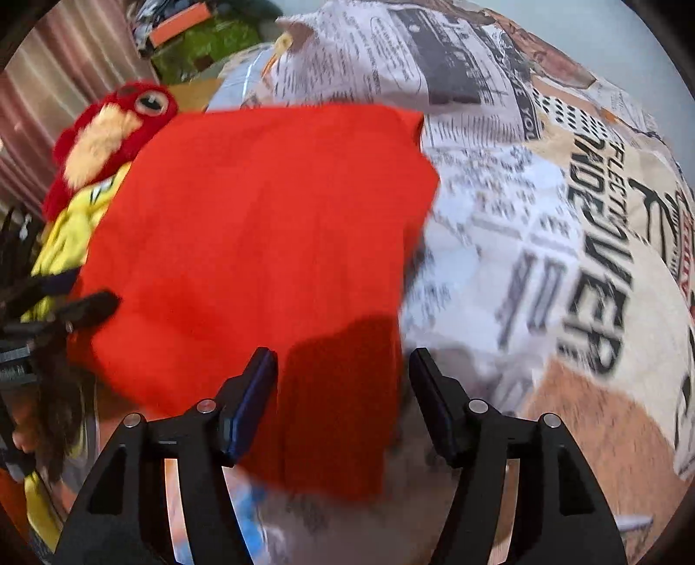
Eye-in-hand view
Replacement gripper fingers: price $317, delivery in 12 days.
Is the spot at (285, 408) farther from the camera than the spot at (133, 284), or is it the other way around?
The spot at (133, 284) sits farther back.
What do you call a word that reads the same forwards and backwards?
A palindrome
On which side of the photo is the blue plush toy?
The left, but it's red, not blue.
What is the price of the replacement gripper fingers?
The replacement gripper fingers cost $317.
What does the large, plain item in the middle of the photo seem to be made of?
Cloth
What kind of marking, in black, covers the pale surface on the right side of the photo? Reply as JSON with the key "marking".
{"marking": "printed lettering"}
